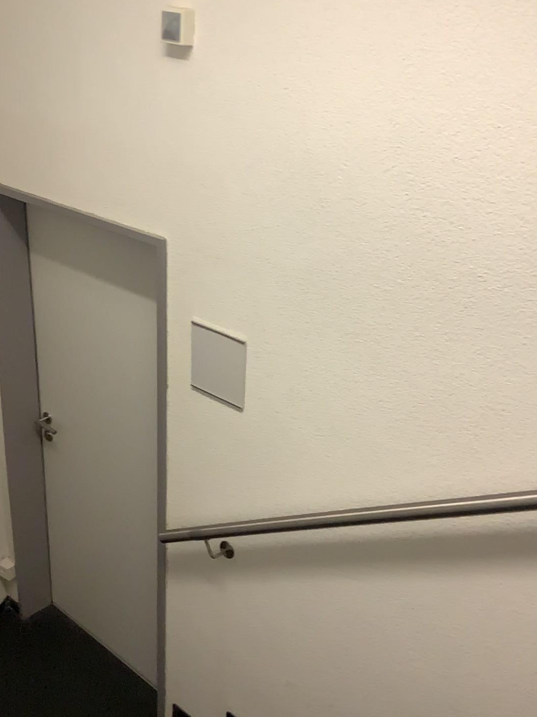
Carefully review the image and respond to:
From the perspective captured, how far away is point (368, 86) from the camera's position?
1.71m

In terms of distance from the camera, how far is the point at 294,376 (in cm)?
212

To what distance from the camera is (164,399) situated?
271 centimetres

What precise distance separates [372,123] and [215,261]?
633 millimetres

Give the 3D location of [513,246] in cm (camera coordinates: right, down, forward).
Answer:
(50, -23, 160)

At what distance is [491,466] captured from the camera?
1808 millimetres

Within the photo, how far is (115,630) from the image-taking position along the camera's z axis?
3.41m

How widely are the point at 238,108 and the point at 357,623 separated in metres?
1.43

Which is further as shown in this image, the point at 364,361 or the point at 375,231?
the point at 364,361

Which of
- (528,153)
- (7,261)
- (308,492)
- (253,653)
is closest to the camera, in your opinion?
(528,153)

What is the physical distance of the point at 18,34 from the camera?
245 cm

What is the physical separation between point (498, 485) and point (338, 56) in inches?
40.4

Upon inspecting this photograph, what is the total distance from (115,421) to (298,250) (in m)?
1.29

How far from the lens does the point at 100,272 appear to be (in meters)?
2.77

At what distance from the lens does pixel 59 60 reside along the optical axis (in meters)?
2.35

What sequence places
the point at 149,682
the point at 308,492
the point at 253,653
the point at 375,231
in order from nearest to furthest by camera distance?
the point at 375,231
the point at 308,492
the point at 253,653
the point at 149,682

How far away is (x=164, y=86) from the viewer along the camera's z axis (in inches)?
83.0

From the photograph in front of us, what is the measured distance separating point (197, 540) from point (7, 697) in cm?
131

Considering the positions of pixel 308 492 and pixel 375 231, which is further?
pixel 308 492

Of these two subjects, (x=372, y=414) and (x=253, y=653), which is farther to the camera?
(x=253, y=653)

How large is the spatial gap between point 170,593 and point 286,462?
2.91 feet

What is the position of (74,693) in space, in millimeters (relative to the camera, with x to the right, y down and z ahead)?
(-793, 1367, 3263)

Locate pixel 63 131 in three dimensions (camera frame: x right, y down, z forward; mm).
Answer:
(-647, -716, 2446)
